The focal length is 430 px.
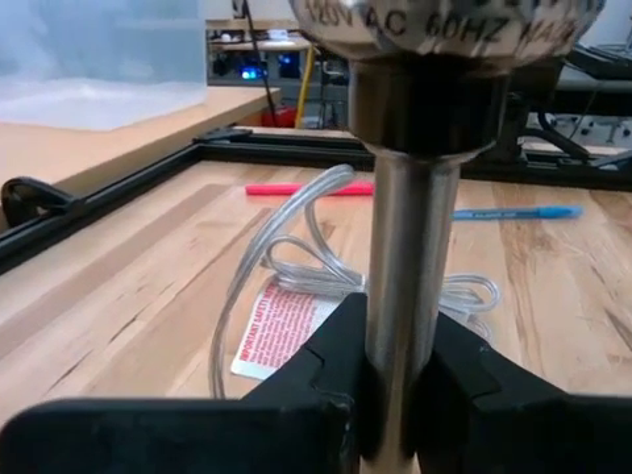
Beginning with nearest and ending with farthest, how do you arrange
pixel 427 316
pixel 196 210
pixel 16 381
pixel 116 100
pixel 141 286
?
pixel 427 316, pixel 16 381, pixel 141 286, pixel 196 210, pixel 116 100

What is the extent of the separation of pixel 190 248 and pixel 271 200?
98mm

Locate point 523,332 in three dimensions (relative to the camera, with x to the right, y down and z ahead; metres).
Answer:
(0.117, 0.054, 0.230)

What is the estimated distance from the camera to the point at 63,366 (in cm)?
22.4

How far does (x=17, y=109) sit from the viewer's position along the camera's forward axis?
2.017 feet

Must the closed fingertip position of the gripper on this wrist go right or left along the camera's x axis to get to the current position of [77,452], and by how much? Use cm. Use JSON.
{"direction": "left", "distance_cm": 3.8}

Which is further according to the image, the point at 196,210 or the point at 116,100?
the point at 116,100

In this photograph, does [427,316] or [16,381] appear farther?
[16,381]

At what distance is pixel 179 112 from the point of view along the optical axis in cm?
66.3

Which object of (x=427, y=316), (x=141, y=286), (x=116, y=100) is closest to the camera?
(x=427, y=316)

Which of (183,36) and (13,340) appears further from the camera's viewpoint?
(183,36)

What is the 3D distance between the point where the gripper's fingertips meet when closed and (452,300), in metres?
0.147

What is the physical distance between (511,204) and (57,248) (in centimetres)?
37.3

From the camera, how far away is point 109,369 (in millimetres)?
221

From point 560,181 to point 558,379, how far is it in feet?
0.885

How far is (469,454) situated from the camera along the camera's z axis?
0.195ft

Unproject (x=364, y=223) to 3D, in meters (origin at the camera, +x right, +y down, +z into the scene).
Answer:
(0.041, -0.011, 0.355)

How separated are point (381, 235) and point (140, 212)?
14.02 inches

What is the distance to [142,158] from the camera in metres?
0.503

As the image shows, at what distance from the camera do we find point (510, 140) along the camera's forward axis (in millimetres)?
420

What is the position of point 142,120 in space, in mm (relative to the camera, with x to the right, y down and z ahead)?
(-238, -161, 607)

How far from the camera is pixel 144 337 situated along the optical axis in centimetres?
24.0

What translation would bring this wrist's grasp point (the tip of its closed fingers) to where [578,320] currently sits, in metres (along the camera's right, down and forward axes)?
(0.135, 0.029, 0.128)

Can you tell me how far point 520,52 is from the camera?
0.048 m

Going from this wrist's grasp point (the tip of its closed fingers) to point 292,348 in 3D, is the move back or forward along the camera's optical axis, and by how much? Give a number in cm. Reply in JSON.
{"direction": "forward", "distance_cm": 12.1}

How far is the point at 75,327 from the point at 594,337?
0.958 feet

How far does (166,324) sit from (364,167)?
0.286 meters
